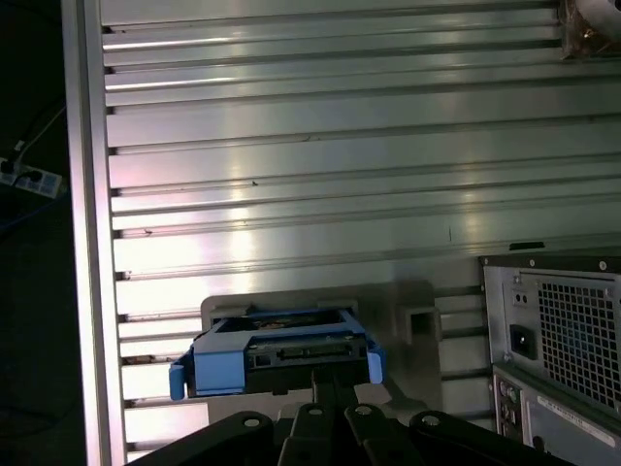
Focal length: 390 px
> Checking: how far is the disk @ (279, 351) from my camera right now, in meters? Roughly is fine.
around 0.21 meters
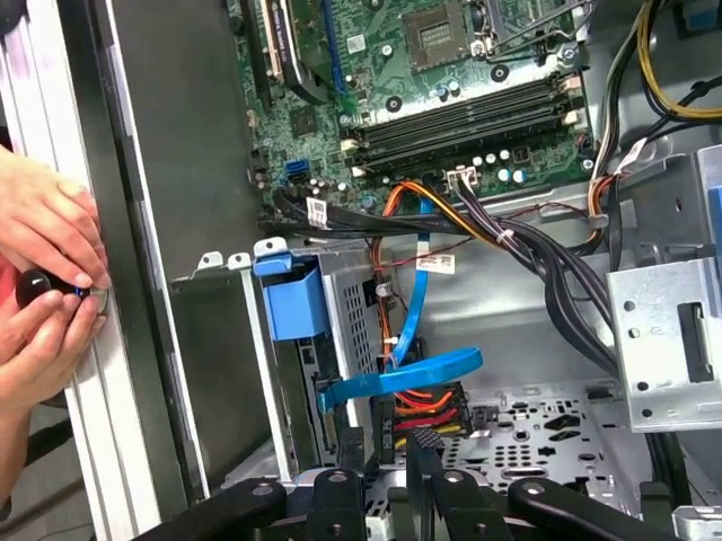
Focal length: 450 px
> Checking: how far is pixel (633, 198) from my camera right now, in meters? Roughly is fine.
around 0.23 meters
